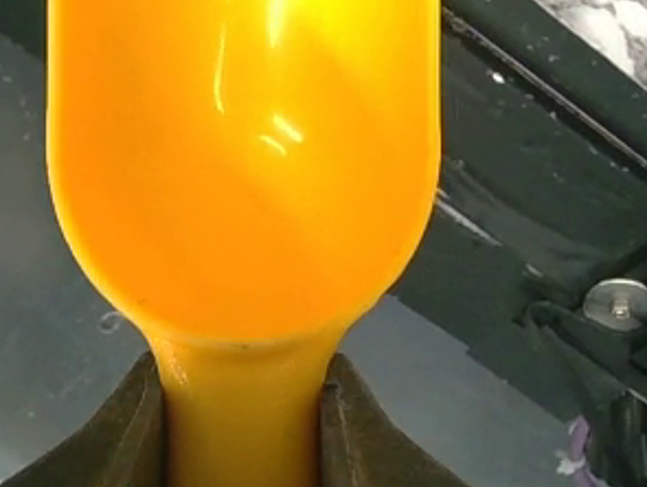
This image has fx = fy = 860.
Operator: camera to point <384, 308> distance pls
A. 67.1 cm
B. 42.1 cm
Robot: B. 42.1 cm
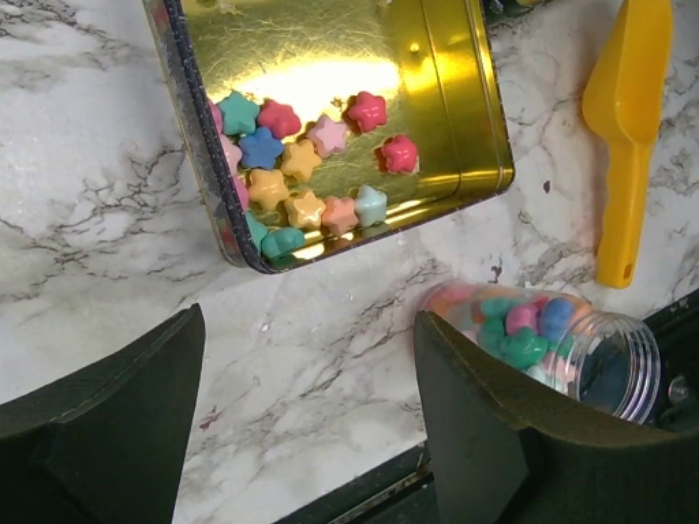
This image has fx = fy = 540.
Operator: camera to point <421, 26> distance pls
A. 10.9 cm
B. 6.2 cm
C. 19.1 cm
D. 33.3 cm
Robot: D. 33.3 cm
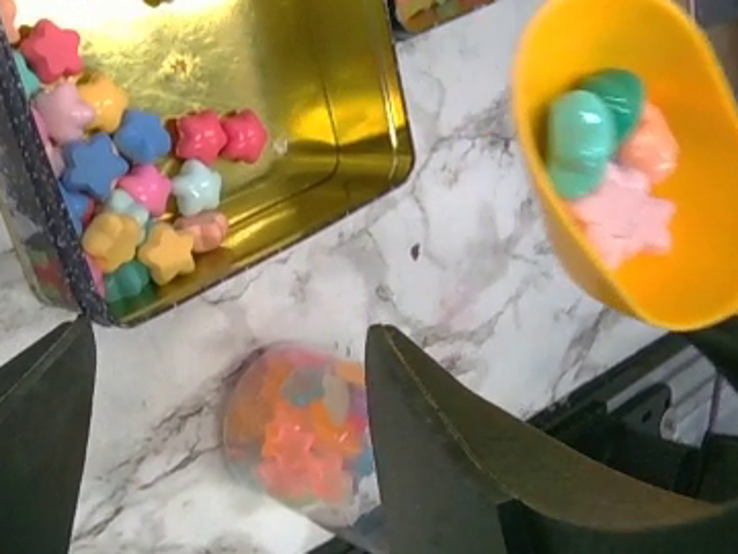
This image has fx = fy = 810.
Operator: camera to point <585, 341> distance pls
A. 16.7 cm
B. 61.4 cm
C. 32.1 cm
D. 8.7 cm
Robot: B. 61.4 cm
